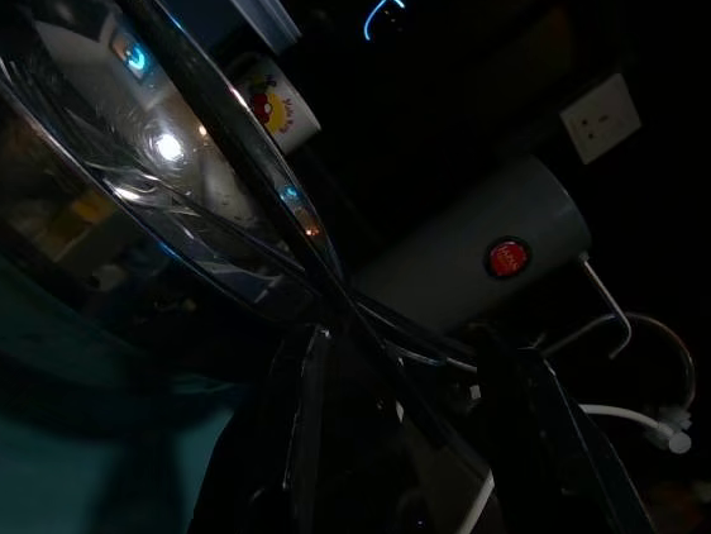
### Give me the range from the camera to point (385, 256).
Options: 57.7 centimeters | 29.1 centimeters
57.7 centimeters

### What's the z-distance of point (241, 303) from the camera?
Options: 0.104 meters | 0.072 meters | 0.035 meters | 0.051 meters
0.104 meters

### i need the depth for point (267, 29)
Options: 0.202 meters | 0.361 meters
0.361 meters

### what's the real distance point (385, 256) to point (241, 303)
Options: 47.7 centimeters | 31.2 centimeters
47.7 centimeters

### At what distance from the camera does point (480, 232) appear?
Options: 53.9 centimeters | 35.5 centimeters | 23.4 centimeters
53.9 centimeters

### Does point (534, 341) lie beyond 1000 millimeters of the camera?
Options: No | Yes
No

